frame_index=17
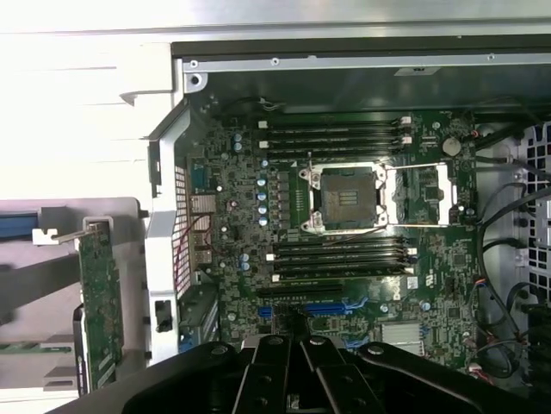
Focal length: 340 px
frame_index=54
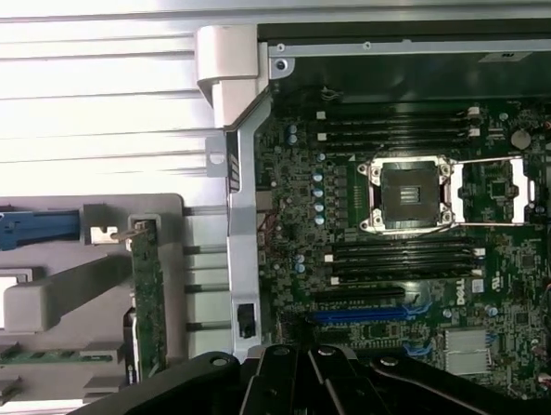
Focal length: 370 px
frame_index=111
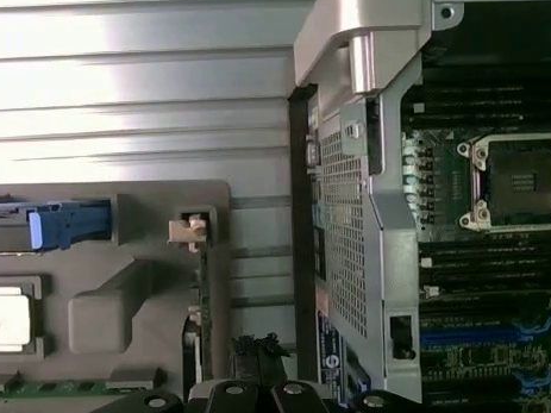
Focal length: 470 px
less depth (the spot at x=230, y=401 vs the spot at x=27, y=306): the spot at x=230, y=401
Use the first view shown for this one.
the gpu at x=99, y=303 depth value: 12 inches
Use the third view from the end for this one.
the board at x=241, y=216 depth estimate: 14 inches
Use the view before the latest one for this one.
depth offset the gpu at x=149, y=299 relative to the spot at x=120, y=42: -2 inches
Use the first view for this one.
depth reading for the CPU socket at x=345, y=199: 14 inches
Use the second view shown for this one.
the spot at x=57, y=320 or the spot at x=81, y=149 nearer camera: the spot at x=57, y=320
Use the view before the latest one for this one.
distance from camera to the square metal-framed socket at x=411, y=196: 14 inches
